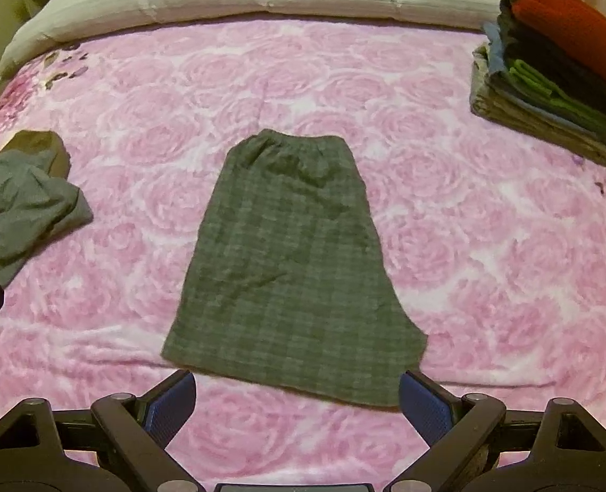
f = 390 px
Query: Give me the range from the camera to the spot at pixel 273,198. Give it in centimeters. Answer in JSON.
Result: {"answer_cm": 54.2}
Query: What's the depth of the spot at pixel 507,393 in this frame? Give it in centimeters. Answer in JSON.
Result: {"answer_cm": 39.2}
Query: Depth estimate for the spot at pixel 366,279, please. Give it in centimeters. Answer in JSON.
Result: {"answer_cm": 48.3}
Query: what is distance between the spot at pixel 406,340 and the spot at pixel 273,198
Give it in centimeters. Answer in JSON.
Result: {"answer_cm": 25.7}
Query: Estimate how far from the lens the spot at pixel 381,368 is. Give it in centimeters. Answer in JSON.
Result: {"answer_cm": 41.2}
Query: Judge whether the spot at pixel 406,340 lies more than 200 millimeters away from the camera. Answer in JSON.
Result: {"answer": true}
